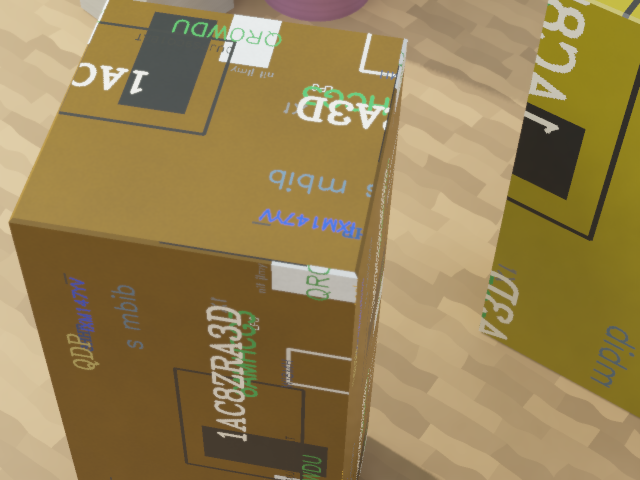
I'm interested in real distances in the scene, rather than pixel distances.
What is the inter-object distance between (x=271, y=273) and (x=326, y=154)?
0.032m

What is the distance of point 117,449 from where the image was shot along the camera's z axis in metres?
0.333

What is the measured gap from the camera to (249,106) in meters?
0.284

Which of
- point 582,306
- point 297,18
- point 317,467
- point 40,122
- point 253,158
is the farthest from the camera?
point 297,18

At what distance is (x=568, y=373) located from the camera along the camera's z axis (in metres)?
0.461

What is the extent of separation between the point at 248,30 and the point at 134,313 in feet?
0.242

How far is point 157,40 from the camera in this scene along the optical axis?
297mm

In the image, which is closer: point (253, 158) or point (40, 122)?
point (253, 158)

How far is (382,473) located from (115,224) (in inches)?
8.11

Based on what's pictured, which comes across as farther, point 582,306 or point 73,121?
point 582,306

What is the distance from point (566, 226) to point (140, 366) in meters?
0.169

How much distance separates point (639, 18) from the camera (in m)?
0.337

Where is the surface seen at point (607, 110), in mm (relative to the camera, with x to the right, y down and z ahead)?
(84, -38, 364)

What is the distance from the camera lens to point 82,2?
582 millimetres

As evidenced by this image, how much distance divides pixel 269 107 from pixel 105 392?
8.4 cm

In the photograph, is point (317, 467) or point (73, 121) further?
point (317, 467)

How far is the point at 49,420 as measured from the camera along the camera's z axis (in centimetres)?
44.8

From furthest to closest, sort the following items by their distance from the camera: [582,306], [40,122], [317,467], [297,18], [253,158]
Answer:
[297,18], [40,122], [582,306], [317,467], [253,158]

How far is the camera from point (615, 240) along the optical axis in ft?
1.308

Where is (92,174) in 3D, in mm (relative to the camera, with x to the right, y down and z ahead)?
(-49, -14, 270)

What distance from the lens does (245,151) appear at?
276 millimetres

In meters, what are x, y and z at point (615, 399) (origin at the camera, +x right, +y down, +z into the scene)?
(0.107, 0.058, 0.455)

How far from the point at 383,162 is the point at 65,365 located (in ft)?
0.303
